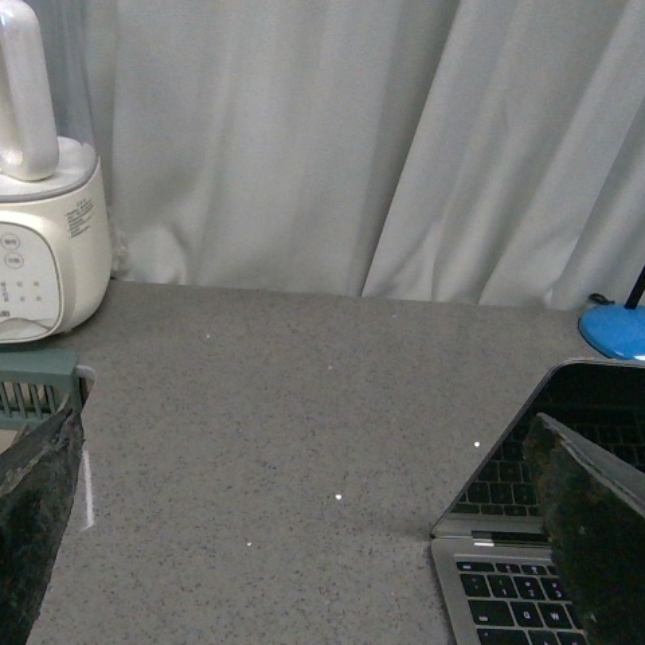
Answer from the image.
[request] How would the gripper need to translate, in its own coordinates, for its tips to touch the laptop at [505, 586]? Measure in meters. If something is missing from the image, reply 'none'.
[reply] 0.168 right, 0.272 down, 0.151 forward
